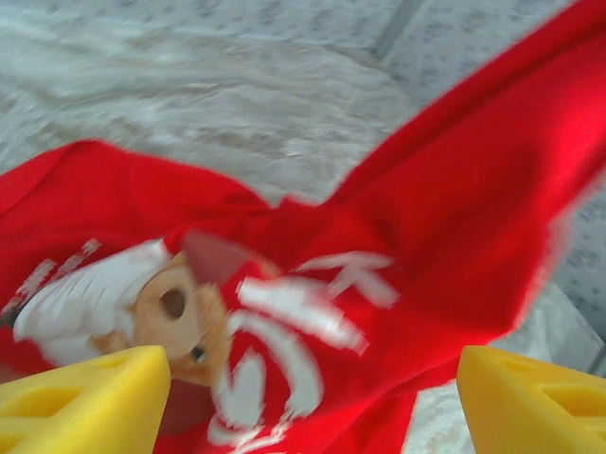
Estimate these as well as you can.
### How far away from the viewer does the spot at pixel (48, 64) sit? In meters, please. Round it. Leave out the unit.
0.41

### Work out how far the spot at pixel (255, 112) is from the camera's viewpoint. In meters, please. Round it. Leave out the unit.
0.52

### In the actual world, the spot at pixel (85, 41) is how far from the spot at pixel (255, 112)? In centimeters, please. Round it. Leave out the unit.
22

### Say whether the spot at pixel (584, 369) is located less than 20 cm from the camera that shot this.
No

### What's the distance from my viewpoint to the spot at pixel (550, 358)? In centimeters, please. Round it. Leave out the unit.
51

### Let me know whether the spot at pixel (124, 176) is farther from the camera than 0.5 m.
No

